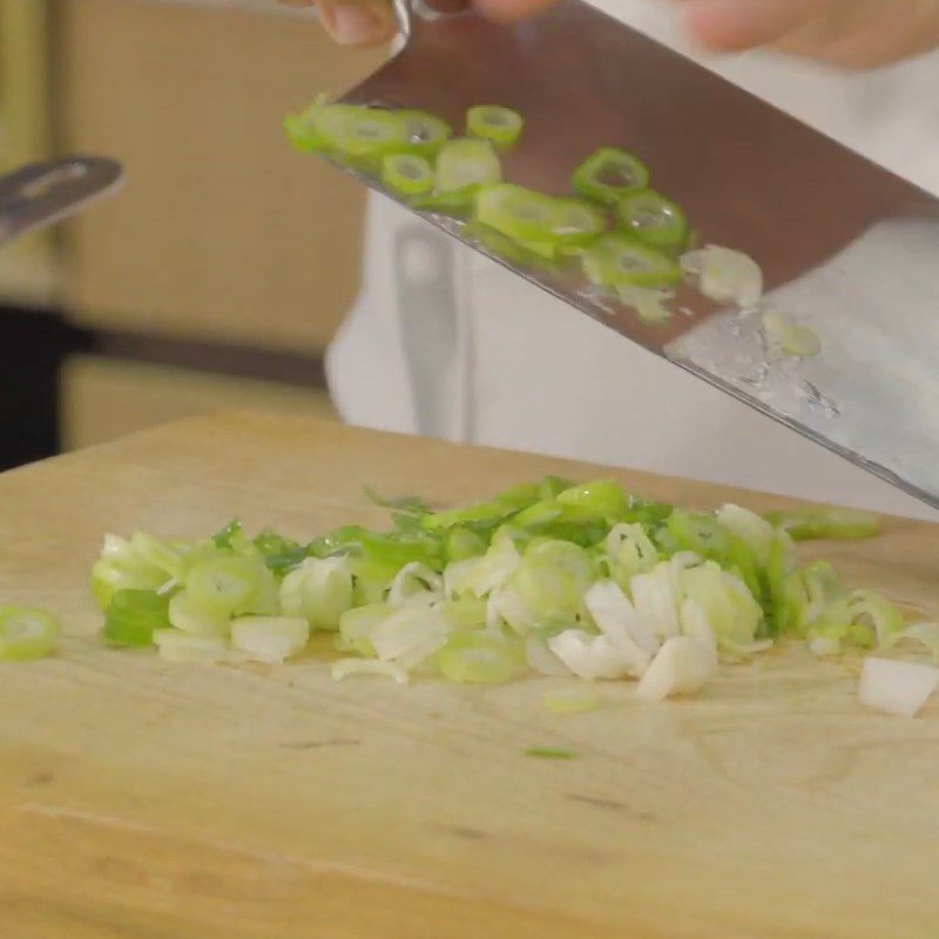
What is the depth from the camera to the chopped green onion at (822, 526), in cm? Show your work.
Edges: (772, 524), (878, 521)
Actual size parallel to the image plane ≈ 2.3 cm
Apparent size = √((878 − 772)² + (524 − 521)²) = 106 px
Focal length ≈ 3490 px
Distance = focal length × actual size ÷ apparent size = 3490 × 2.3 ÷ 106 = 75.7 cm
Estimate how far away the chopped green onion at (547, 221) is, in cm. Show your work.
Edges: (474, 200), (603, 231)
Actual size parallel to the image plane ≈ 2.7 cm
Apparent size = √((603 − 474)² + (231 − 200)²) = 133 px
Distance = focal length × actual size ÷ apparent size = 3490 × 2.7 ÷ 133 = 70.8 cm
